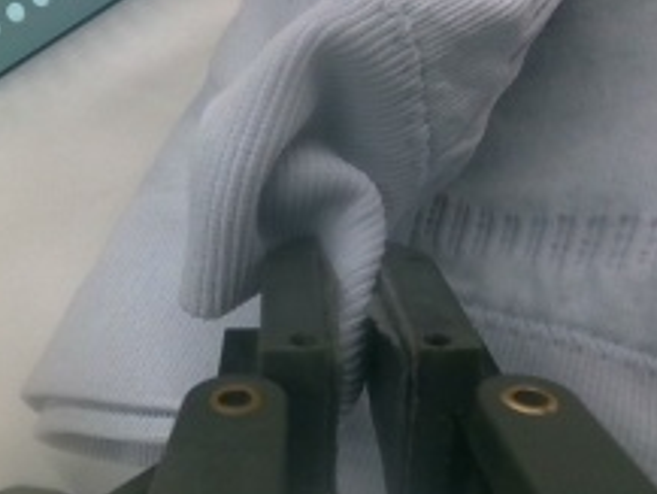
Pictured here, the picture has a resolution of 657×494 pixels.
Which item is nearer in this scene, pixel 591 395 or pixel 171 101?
pixel 591 395

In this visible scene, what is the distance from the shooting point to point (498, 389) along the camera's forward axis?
0.074 metres

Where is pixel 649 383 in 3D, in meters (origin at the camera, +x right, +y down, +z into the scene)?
(0.052, 0.022, 0.110)

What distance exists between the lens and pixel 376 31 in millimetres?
104

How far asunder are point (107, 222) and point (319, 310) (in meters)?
0.159

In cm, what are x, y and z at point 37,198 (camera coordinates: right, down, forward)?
(-11.2, -1.9, 24.6)

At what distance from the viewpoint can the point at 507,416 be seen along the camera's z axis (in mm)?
69

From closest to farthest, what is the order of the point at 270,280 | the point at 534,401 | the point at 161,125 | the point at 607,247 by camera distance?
1. the point at 534,401
2. the point at 270,280
3. the point at 607,247
4. the point at 161,125

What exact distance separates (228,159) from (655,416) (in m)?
0.078

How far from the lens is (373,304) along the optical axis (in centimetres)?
9.7

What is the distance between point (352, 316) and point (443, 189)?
7.6 centimetres

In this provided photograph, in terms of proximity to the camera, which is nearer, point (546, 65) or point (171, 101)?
point (546, 65)

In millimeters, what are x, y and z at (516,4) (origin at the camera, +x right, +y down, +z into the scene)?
(34, -44, 121)

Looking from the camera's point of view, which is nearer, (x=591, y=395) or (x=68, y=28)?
(x=591, y=395)

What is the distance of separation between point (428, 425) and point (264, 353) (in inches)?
0.83

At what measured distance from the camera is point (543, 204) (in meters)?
0.150

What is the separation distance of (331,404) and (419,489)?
15 mm

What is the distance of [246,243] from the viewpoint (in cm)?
11.0

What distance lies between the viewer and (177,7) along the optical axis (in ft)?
1.067

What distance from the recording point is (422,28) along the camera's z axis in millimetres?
108

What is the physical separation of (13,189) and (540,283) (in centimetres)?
20.7

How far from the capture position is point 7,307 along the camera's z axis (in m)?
0.209

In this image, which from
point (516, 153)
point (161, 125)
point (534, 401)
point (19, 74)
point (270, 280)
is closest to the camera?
point (534, 401)
